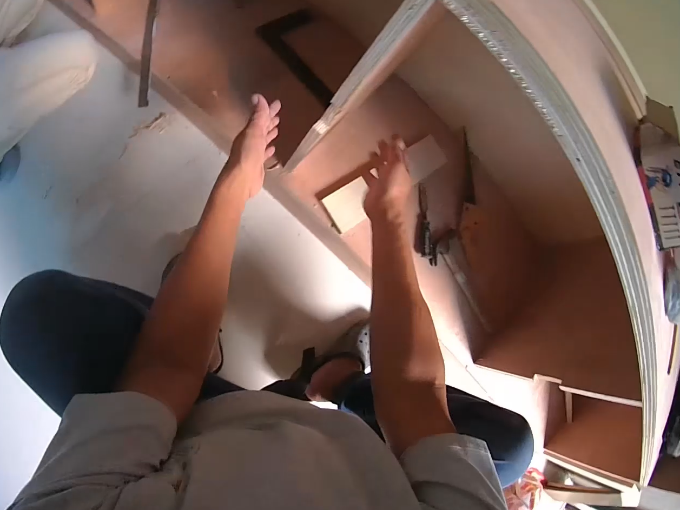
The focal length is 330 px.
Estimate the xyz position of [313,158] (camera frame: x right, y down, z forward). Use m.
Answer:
(-0.051, -0.199, 0.674)

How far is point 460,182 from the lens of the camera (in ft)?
2.620

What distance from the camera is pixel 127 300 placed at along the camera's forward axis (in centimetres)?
34.0

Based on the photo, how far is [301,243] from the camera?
30.95 inches

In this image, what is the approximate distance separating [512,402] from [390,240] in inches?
31.49

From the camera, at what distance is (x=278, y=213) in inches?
30.87

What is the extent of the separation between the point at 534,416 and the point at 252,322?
1.007 metres

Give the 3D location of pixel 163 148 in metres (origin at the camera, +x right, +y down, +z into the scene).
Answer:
(-0.416, -0.261, 0.691)

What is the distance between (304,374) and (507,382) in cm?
72.5

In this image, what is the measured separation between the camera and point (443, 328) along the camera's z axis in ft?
2.610

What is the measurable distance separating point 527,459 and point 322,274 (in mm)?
597

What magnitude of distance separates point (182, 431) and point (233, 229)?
0.255m

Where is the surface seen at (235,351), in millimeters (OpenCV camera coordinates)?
(-227, 218, 695)

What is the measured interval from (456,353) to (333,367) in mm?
350

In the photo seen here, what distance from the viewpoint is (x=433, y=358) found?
1.300 feet

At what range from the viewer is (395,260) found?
0.459 meters

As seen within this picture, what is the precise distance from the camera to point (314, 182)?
0.685m

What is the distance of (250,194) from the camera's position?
44.0cm
